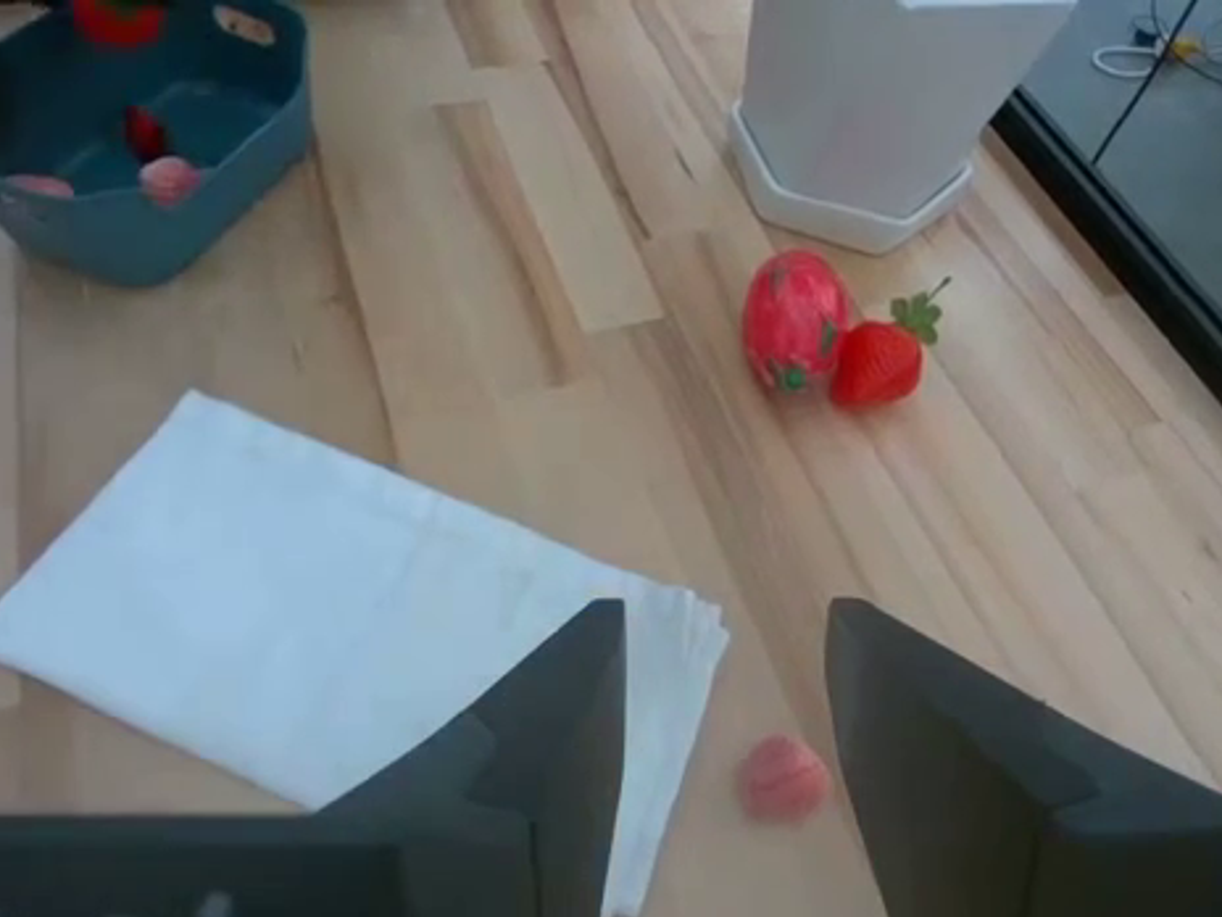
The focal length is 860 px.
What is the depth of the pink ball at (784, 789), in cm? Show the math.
True size ≈ 2.8 cm
Opposite edges: (784, 736), (784, 823)
Size in the image = 823 - 736 = 87 px
Distance from the camera = focal length * true size / size in the image = 860 * 2.8 / 87 = 27.7 cm
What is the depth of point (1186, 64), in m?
2.157
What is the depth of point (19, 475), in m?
0.324
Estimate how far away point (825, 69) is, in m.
0.372
